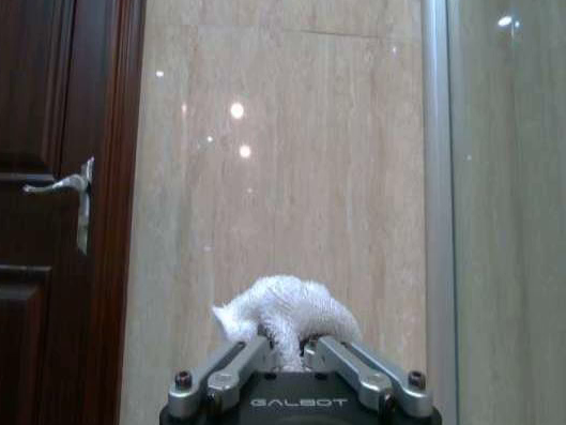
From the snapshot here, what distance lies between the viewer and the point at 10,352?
63.3 centimetres

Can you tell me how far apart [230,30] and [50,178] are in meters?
0.42

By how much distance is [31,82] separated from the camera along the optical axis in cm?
69.0

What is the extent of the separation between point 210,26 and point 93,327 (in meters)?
0.44

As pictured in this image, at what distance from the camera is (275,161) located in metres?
0.61

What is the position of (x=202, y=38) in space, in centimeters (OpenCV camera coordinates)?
(-14.5, -23.7, 62.4)

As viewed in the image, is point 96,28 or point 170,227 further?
point 96,28

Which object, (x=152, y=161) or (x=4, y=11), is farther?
(x=4, y=11)

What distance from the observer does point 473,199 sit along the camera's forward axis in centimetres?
60.2

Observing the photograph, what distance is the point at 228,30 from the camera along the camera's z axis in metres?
0.63

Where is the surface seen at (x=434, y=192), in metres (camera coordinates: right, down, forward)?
(0.260, -0.026, 0.601)

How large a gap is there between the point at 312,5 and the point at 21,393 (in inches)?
30.27

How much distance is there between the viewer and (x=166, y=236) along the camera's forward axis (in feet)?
1.91

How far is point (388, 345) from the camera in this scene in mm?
589

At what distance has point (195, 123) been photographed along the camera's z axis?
60.6 centimetres

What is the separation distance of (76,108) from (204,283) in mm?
397

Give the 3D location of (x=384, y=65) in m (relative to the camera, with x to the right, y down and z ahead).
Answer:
(0.186, -0.202, 0.644)

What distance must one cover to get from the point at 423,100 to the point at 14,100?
0.80m

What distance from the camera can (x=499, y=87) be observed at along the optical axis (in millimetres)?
657

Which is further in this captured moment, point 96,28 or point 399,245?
point 96,28

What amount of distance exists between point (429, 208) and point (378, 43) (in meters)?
0.24
